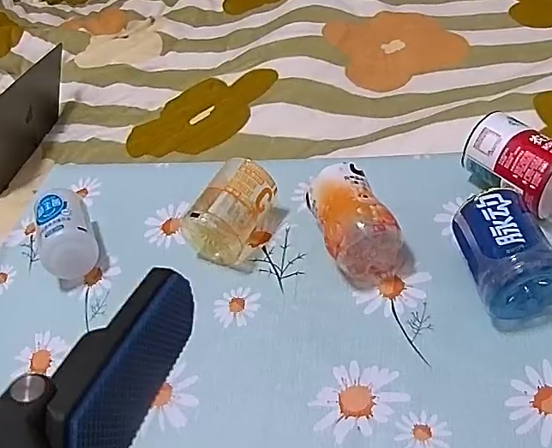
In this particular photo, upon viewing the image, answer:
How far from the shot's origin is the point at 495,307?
0.355 meters

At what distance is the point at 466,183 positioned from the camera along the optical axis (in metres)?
0.476

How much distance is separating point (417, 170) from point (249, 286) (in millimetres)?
201

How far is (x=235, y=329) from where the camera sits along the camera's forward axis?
43.1 cm

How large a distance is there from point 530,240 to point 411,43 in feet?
2.489

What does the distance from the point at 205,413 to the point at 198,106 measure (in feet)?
2.385

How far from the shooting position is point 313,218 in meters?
0.492

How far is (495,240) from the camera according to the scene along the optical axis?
35.4 centimetres

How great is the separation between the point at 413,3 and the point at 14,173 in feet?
3.160

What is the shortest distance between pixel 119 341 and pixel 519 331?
0.346 meters

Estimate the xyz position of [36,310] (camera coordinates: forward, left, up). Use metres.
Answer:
(0.492, 0.246, -0.095)

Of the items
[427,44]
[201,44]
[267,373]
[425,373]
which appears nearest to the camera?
[425,373]

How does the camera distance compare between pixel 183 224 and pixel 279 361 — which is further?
pixel 183 224

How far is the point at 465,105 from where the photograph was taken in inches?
28.77

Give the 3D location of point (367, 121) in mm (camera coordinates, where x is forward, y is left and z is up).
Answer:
(847, -150, 169)

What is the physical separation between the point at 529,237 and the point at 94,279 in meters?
0.396

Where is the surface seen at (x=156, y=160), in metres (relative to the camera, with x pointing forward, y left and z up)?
(0.919, 0.215, 0.105)

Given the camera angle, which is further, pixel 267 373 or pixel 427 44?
pixel 427 44

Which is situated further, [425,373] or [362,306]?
[362,306]

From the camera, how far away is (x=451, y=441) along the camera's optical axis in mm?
324

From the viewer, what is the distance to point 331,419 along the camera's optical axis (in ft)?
1.177

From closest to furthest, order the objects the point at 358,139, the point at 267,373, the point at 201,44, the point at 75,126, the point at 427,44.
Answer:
the point at 267,373 → the point at 358,139 → the point at 427,44 → the point at 75,126 → the point at 201,44

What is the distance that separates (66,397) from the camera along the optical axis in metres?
0.080
